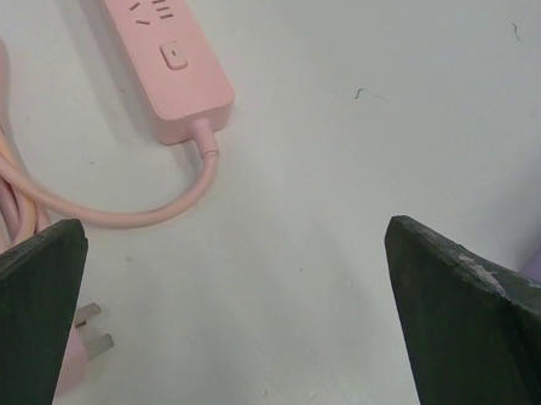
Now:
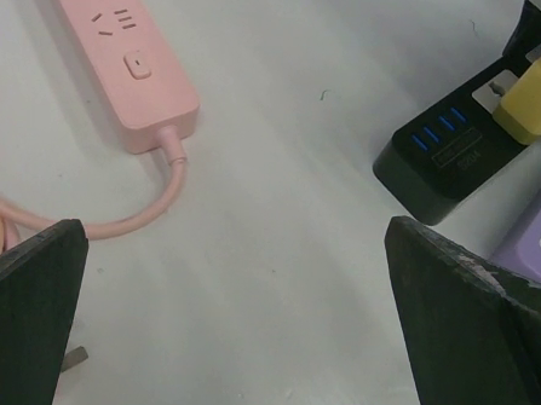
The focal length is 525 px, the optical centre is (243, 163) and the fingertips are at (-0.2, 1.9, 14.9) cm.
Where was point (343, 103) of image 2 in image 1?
[379, 102]
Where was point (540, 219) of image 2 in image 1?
out of view
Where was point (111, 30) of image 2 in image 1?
[149, 20]
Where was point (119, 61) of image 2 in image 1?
[155, 50]
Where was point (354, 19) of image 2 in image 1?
[394, 18]
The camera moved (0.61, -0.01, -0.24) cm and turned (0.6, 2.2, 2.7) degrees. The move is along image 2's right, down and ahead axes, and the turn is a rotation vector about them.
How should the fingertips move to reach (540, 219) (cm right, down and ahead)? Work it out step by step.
Match in image 1: out of view, so can't triangulate
Depth by eye ≈ 25.6 cm
Right of the camera = (x - centre x) × depth / focal length = (540 - 243) × 25.6 / 525 = 14.5 cm
Down from the camera = (y - centre y) × depth / focal length = (219 - 163) × 25.6 / 525 = 2.7 cm
Offset = (right, down, depth) - fingertips = (14.5, 2.7, 25.6) - (-0.2, 1.9, 14.9) = (14.7, 0.8, 10.7) cm
Between the fingers? no
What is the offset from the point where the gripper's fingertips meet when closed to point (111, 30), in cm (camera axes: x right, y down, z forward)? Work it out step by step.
Match in image 1: (149, 20)
Lens distortion: small, but there's too little parallax to triangulate reliably
Depth by eye ≈ 29.2 cm
Right of the camera = (x - centre x) × depth / focal length = (111 - 243) × 29.2 / 525 = -7.3 cm
Down from the camera = (y - centre y) × depth / focal length = (30 - 163) × 29.2 / 525 = -7.4 cm
Offset = (right, down, depth) - fingertips = (-7.3, -7.4, 29.2) - (-0.2, 1.9, 14.9) = (-7.1, -9.3, 14.3) cm
Between the fingers? no
